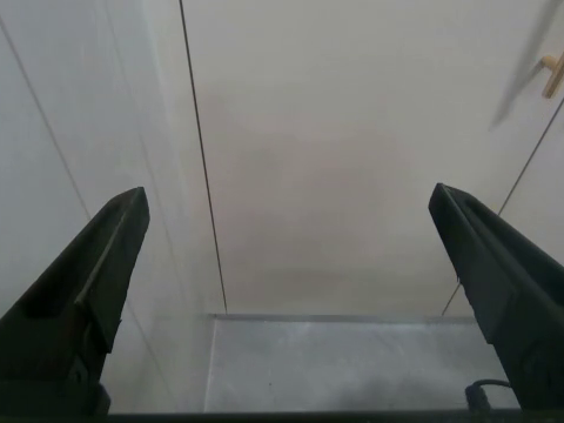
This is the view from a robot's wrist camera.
Looking at the spot at pixel column 188, row 208 and the spot at pixel column 272, row 262, what sits nearer the lens is the spot at pixel column 188, row 208.
The spot at pixel column 281, row 96 is at a depth of 38.9 centimeters.
Measured in 3D, the distance from the spot at pixel column 277, row 123 to the spot at pixel column 281, row 96 is 3.2 centimeters.
The spot at pixel column 168, row 133 appears at a camera distance of 41.9 centimeters.
The nearer to the camera, of the spot at pixel column 479, row 59 and the spot at pixel column 463, row 387, is the spot at pixel column 479, row 59.
The camera is separated from the spot at pixel column 277, row 123 by 41.2 centimeters.
The spot at pixel column 168, row 133 and the spot at pixel column 463, row 387 sit about 70.2 centimeters from each other.
